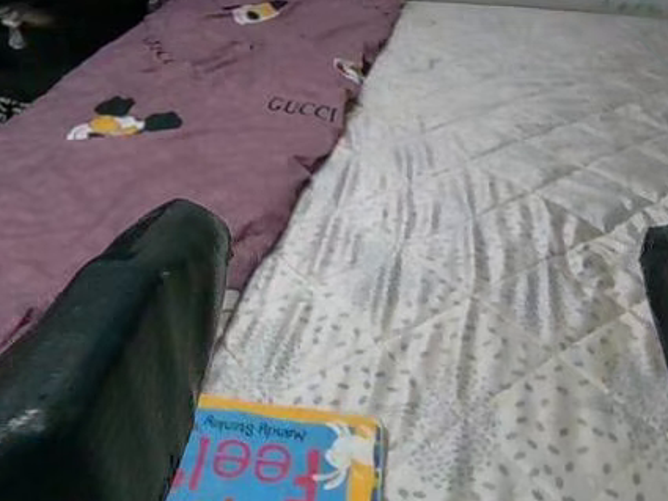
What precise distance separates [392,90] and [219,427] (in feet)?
2.089

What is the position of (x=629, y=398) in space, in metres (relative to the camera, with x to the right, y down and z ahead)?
(0.219, 0.109, 0.463)

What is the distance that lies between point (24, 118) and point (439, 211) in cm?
55.4

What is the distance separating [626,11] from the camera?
4.263ft

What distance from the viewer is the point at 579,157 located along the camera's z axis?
765mm

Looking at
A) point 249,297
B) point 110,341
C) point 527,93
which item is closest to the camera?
point 110,341

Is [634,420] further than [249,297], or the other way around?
[249,297]

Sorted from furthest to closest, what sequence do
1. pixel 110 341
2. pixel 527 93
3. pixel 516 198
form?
pixel 527 93 > pixel 516 198 > pixel 110 341

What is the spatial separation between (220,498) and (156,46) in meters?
0.802

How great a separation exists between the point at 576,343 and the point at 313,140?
0.404 m

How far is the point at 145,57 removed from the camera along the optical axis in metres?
0.976

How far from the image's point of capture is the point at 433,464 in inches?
16.77

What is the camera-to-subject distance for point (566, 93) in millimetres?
926

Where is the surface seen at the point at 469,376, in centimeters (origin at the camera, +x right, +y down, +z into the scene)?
(10.3, 9.5, 48.5)

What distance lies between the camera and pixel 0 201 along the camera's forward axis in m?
0.666

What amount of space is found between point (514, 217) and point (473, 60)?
0.484 m

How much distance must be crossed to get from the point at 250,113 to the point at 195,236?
30.17 inches

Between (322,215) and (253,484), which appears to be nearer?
(253,484)

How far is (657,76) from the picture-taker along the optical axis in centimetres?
99.1

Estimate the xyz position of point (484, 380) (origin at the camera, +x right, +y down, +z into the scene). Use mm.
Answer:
(114, 98, 480)

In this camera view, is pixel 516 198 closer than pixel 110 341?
No

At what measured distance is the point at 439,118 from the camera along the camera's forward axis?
2.807ft

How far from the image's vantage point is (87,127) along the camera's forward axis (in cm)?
81.3
